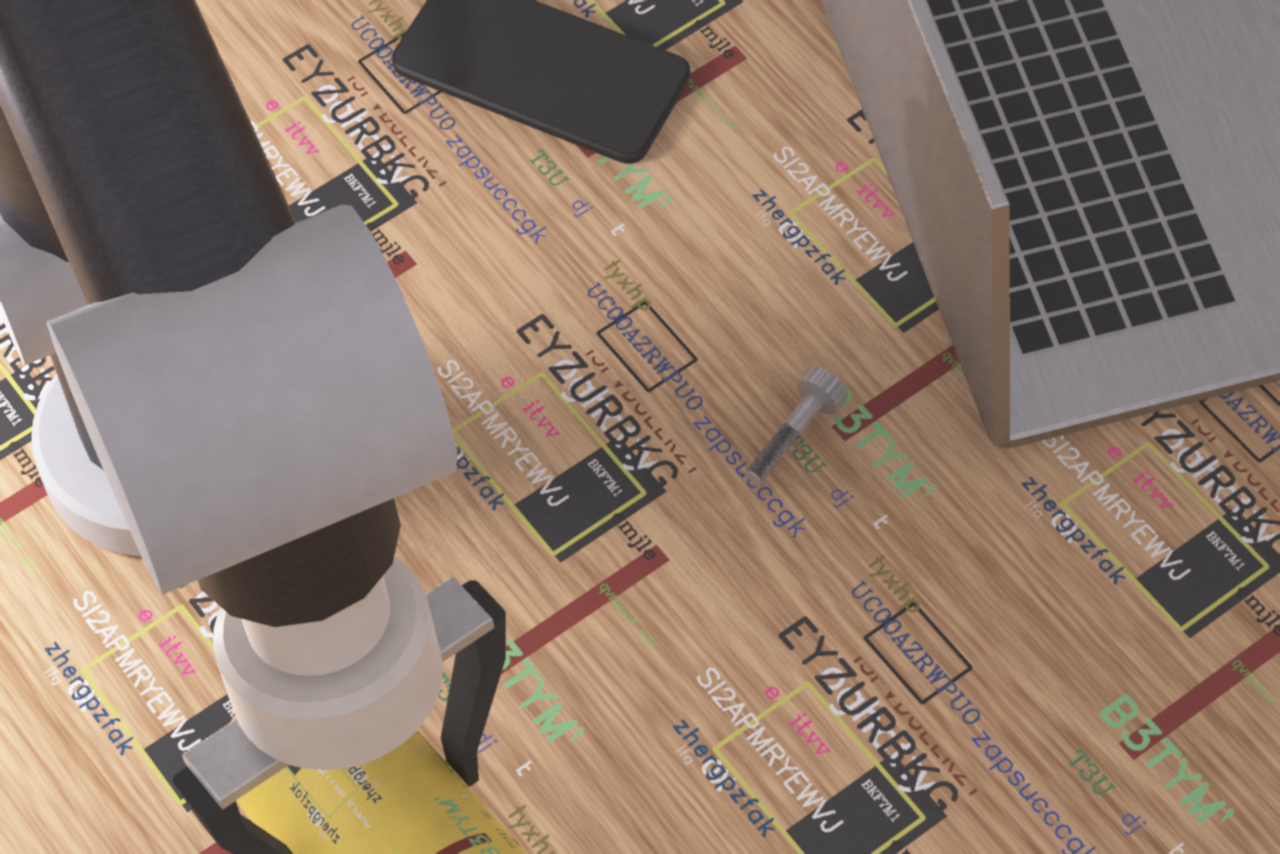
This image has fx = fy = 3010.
depth at the phone near (546,71) - 5.2 ft
point (73,299)/point (523,45) farther from lens - point (523,45)
distance camera to the laptop near (1092,189) - 5.0 ft
Distance (the laptop near (1092,189), the bolt near (815,399)) - 0.6 ft
depth of point (1026,392) - 4.8 ft
the bolt near (815,399) observed depth - 4.8 ft
